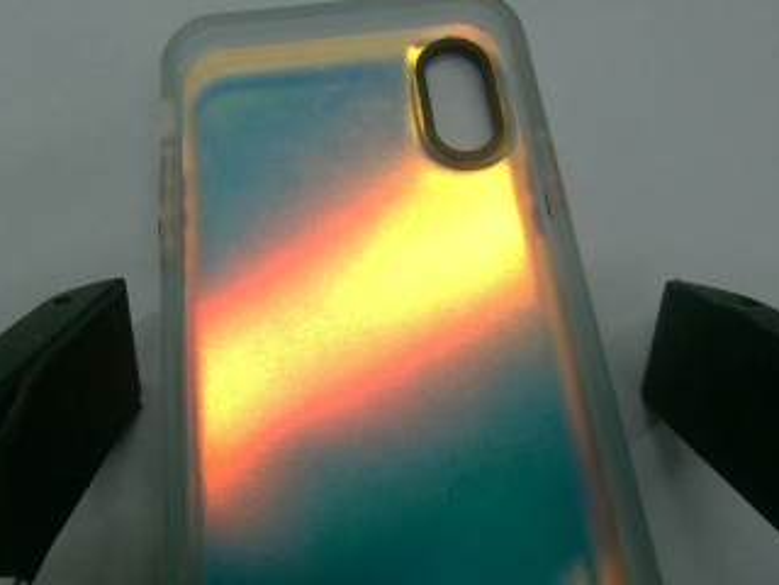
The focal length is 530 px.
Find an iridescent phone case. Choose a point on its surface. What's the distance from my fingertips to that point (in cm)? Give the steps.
Where the fingertips would meet: pixel (380, 302), depth ≈ 11.2 cm
Iridescent phone case: pixel (366, 330), depth ≈ 9.9 cm
Ahead = object depth - fingertip depth = 9.9 - 11.2 = -1.3 cm
Right of the fingertips ≈ -0.4 cm
Down from the fingertips ≈ 0.5 cm
Distance = sqrt(ahead^2 + right^2 + down^2) = sqrt((-1.3)^2 + (-0.4)^2 + 0.5^2) = 1.4 cm
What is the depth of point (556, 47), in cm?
11.9
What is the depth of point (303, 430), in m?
0.094
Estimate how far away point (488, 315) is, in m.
0.099
